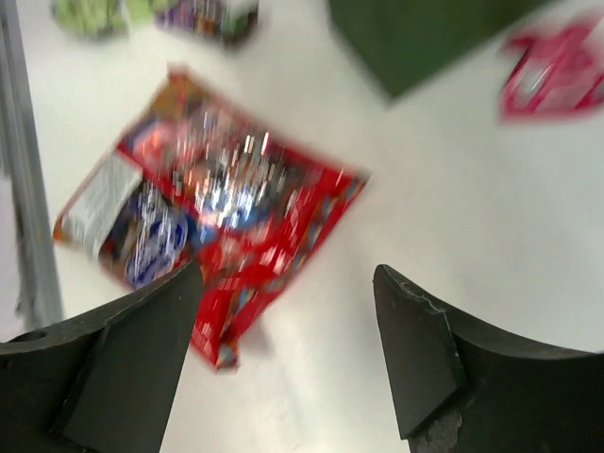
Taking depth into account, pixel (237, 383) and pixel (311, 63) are 31.5 cm apart.
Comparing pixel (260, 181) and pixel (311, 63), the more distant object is pixel (311, 63).
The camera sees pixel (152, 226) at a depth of 30.4 cm.
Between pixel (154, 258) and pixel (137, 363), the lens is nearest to pixel (137, 363).
